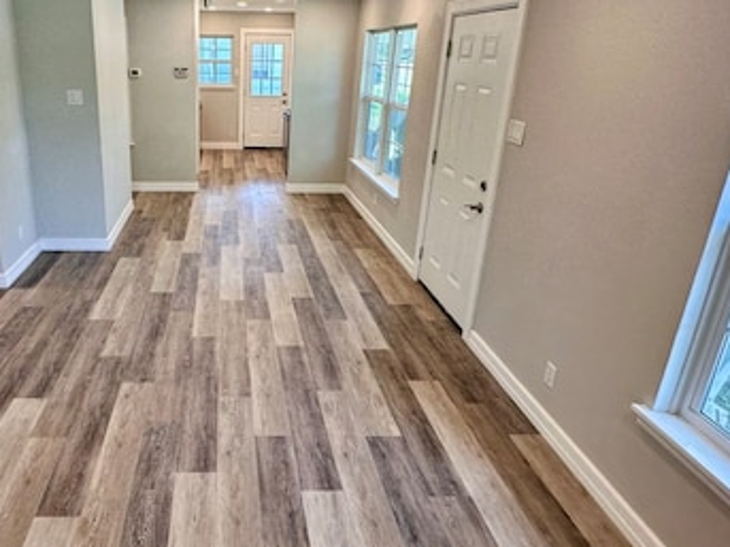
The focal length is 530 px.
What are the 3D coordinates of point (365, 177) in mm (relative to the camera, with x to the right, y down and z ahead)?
(-83, -1071, 5959)

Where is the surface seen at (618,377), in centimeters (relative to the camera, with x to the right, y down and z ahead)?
(93, 39, 242)

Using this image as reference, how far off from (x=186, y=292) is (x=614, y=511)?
2.80m

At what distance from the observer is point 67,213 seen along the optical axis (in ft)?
13.6

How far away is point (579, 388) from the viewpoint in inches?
104

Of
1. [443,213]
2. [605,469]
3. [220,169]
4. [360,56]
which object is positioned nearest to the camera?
[605,469]

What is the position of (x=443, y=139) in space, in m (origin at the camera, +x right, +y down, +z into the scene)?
(0.50, -0.97, 3.99)

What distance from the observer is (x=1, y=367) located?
2.67 m

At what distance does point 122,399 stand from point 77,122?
2.51 meters

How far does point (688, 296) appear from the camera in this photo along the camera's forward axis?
6.86ft

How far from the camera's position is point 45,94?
370 cm

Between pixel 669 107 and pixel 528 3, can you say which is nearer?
pixel 669 107

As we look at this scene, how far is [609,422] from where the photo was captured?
2.47m

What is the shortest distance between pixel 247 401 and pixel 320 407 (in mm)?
375

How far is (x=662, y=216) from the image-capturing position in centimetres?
217

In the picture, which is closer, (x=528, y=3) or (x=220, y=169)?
(x=528, y=3)

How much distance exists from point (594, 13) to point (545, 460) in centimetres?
196

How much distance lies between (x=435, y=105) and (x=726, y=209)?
8.00 ft

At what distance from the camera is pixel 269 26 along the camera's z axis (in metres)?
8.66

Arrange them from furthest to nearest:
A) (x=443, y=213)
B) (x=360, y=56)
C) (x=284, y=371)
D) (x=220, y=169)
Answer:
(x=220, y=169) → (x=360, y=56) → (x=443, y=213) → (x=284, y=371)

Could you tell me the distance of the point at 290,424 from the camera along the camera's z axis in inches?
104

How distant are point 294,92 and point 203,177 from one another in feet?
6.31

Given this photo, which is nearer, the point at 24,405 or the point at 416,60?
the point at 24,405
